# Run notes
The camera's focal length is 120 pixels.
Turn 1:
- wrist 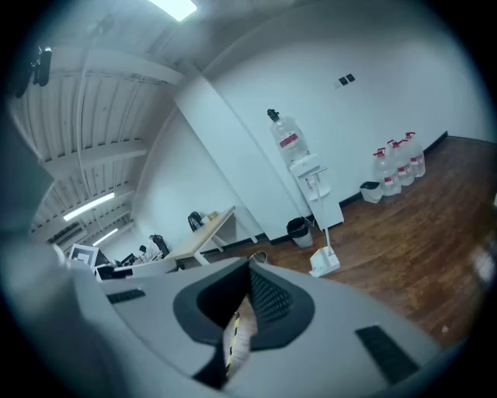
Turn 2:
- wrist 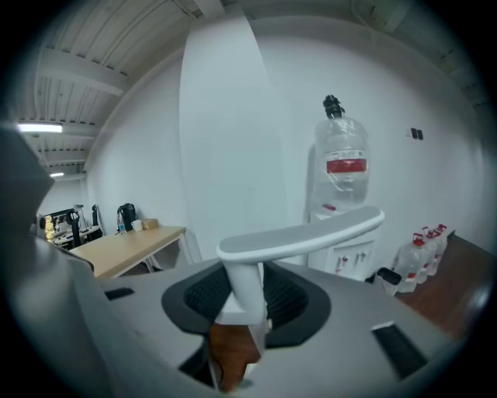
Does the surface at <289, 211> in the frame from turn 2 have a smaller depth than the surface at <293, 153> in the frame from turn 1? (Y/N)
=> Y
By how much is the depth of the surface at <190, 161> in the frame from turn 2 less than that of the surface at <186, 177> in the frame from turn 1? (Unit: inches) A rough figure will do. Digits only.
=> 56
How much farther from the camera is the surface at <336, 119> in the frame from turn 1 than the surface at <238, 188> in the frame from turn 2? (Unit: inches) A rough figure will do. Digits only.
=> 18
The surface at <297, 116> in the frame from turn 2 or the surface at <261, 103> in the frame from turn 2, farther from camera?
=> surface at <297, 116> in the frame from turn 2
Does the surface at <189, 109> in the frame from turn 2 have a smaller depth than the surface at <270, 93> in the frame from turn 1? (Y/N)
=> Y
